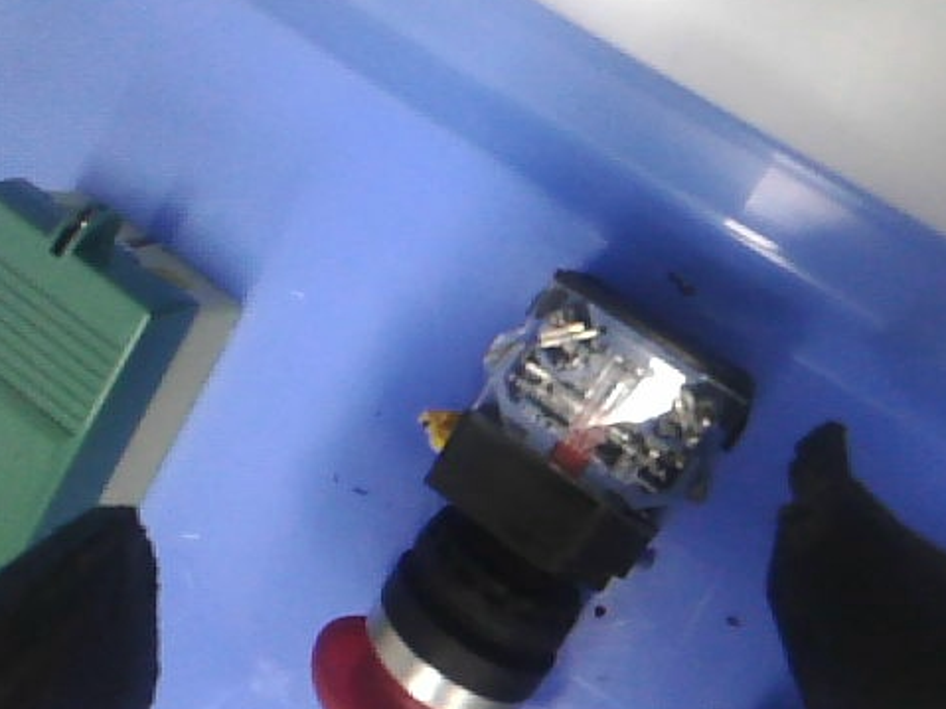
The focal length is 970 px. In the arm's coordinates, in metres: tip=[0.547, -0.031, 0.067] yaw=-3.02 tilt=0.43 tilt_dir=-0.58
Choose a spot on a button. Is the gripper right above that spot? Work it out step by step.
Button: at (522, 550)
Spot straight below the gripper: (504, 572)
Offset right in the picture ≈ 0.002 m
Offset up in the picture ≈ 0.004 m
Picture right, in the arm's axes = (cos(yaw), sin(yaw)) = (cos(-3.02), sin(-3.02)) = (-0.993, -0.121)
Picture up, in the arm's axes = (-sin(yaw), cos(yaw)) = (0.121, -0.993)
Move = offset right × picture right + offset up × picture up = 0.002 × (-0.993, -0.121) + 0.004 × (0.121, -0.993) = (-0.002, -0.004) m
Goal = tip + move = (0.547, -0.031) + (-0.002, -0.004) = (0.545, -0.035) m
Distance to move = √((-0.002)² + (-0.004)²) = 0.004 m
Lined up (within 0.02 m)? 0.004 < 0.02, so yes
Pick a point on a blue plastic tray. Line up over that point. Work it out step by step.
Blue plastic tray: at (326, 168)
Spot straight below the gripper: (504, 572)
Offset right in the picture ≈ -0.041 m
Offset up in the picture ≈ 0.057 m
Picture right, in the arm's axes = (cos(yaw), sin(yaw)) = (cos(-3.02), sin(-3.02)) = (-0.993, -0.121)
Picture up, in the arm's axes = (-sin(yaw), cos(yaw)) = (0.121, -0.993)
Move = offset right × picture right + offset up × picture up = -0.041 × (-0.993, -0.121) + 0.057 × (0.121, -0.993) = (0.048, -0.052) m
Goal = tip + move = (0.547, -0.031) + (0.048, -0.052) = (0.595, -0.083) m
Distance to move = √(0.048² + (-0.052)²) = 0.071 m
Lined up before the move (within 0.02 m)? 0.071 ≥ 0.02, so no
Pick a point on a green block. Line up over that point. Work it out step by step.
Green block: at (18, 386)
Spot straight below the gripper: (504, 572)
Offset right in the picture ≈ -0.079 m
Offset up in the picture ≈ 0.021 m
Picture right, in the arm's axes = (cos(yaw), sin(yaw)) = (cos(-3.02), sin(-3.02)) = (-0.993, -0.121)
Picture up, in the arm's axes = (-sin(yaw), cos(yaw)) = (0.121, -0.993)
Move = offset right × picture right + offset up × picture up = -0.079 × (-0.993, -0.121) + 0.021 × (0.121, -0.993) = (0.081, -0.011) m
Goal = tip + move = (0.547, -0.031) + (0.081, -0.011) = (0.628, -0.042) m
Distance to move = √(0.081² + (-0.011)²) = 0.082 m
Lined up before the move (within 0.02 m)? 0.082 ≥ 0.02, so no
